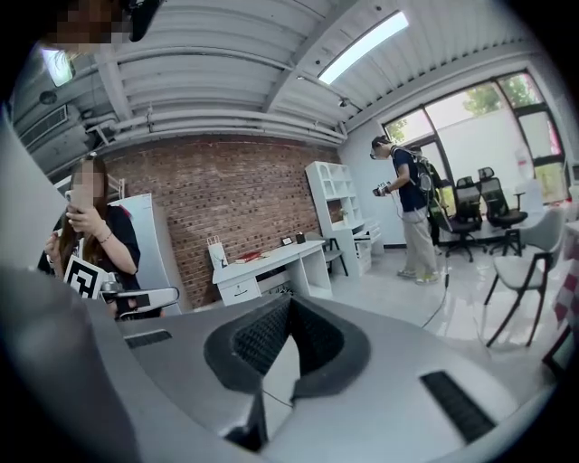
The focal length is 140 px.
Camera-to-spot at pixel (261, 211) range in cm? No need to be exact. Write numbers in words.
One hundred eighty-five centimetres
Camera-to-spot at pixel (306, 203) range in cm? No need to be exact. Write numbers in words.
Two hundred twenty-eight centimetres
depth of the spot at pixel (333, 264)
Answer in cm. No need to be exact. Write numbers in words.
Two hundred twenty-three centimetres
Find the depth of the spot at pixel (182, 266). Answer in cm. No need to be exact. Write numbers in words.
One hundred twenty-seven centimetres
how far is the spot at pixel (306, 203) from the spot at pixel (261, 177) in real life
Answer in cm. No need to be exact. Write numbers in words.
Eighty-four centimetres
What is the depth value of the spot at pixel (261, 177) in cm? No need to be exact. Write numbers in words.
One hundred ninety centimetres
